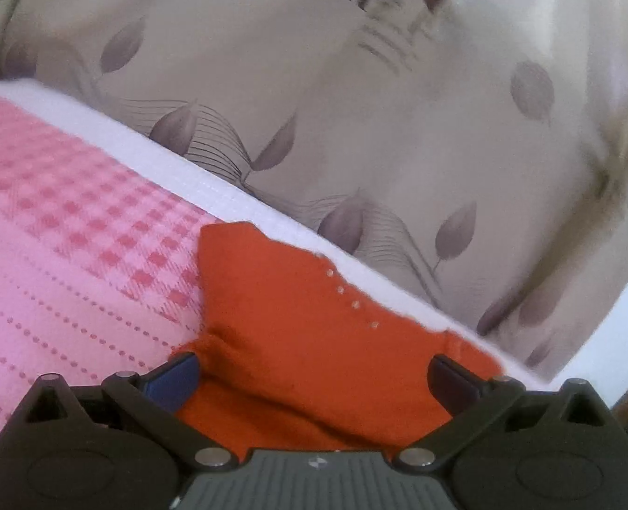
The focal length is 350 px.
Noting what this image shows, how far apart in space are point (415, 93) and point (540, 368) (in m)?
0.53

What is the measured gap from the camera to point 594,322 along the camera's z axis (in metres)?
0.47

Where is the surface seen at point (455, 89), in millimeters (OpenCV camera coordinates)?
(164, -194, 348)

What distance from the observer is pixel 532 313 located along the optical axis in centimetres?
44.6

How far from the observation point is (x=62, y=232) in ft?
0.63

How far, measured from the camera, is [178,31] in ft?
1.09

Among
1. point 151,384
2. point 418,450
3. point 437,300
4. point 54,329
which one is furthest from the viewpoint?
point 437,300

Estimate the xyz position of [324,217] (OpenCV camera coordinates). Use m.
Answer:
(0.012, -0.046, 0.426)

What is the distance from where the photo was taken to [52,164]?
23.9 centimetres

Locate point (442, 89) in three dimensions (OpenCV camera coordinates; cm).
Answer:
(14.7, -19.2, 34.9)

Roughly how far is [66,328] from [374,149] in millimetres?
351

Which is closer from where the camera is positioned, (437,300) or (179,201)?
(179,201)

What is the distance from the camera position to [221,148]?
39.2 cm

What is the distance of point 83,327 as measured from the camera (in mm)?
147

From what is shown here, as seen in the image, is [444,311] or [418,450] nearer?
[418,450]

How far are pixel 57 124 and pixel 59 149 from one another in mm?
71

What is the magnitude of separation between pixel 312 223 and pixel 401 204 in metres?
0.11

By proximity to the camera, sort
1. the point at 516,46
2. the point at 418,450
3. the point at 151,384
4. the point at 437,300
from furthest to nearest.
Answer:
the point at 437,300, the point at 516,46, the point at 151,384, the point at 418,450

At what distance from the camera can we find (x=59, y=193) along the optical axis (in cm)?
21.9

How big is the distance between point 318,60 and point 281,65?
0.04 meters

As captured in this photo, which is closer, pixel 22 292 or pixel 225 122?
pixel 22 292

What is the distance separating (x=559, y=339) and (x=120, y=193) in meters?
0.67

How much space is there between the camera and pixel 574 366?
526mm
